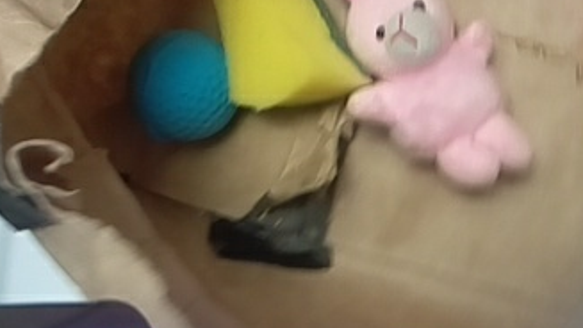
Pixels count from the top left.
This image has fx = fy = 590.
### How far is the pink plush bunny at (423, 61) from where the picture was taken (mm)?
Around 195 mm.

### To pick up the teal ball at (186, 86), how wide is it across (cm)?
Around 3.4 cm.

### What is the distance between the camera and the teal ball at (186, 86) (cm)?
Around 20.7 cm.

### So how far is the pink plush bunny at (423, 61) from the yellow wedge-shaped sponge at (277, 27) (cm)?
Around 5.0 cm.

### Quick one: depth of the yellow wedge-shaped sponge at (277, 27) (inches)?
Around 7.7 in.

